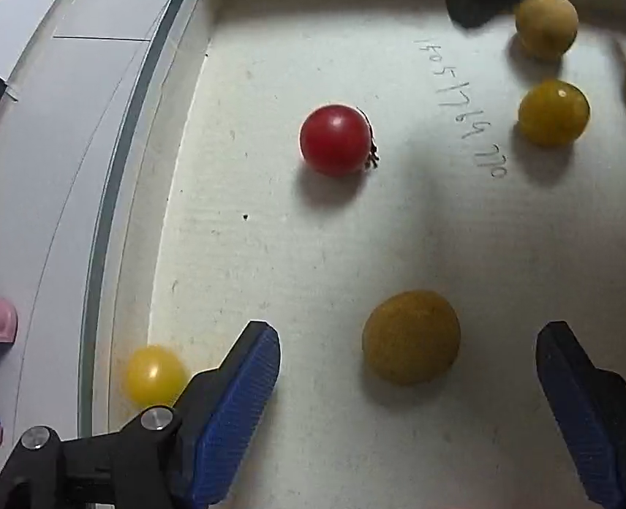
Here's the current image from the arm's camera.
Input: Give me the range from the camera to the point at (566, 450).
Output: approximately 11.7 centimeters
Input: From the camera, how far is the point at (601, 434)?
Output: approximately 6.6 centimeters
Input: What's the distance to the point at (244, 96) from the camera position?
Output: approximately 16.8 centimeters
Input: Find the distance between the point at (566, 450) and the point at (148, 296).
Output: approximately 15.2 centimeters
